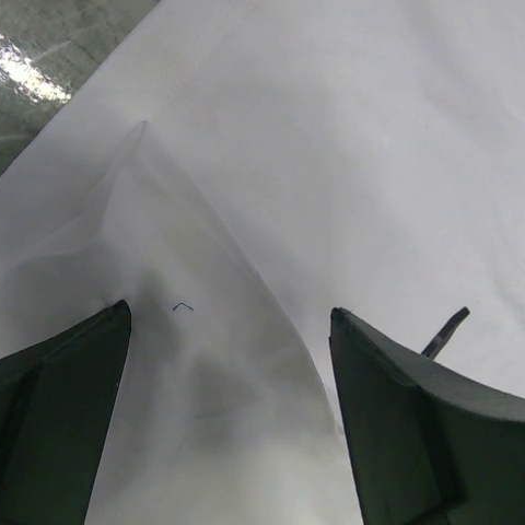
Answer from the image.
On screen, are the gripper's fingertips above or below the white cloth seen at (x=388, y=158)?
Below.
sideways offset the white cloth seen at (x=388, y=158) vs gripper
Right by 7 centimetres.
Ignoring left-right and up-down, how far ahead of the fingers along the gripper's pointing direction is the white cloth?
Approximately 7 centimetres.
